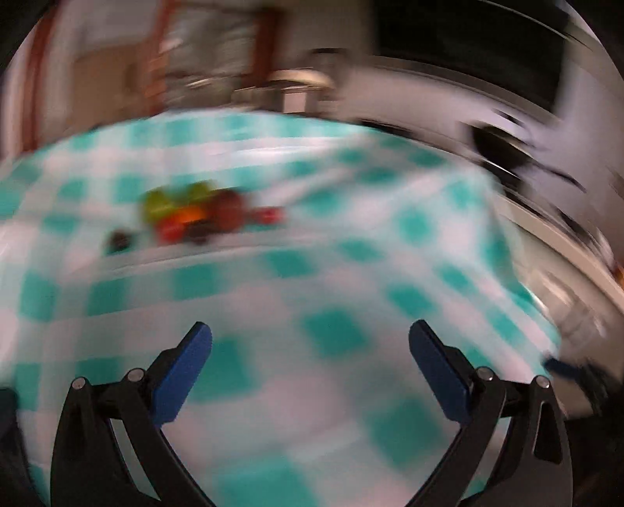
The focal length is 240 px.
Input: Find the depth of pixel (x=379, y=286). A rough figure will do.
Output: 29 centimeters.
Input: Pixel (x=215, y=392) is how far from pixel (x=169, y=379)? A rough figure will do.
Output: Best guess: 11 centimeters.
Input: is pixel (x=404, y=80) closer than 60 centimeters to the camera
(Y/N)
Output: N
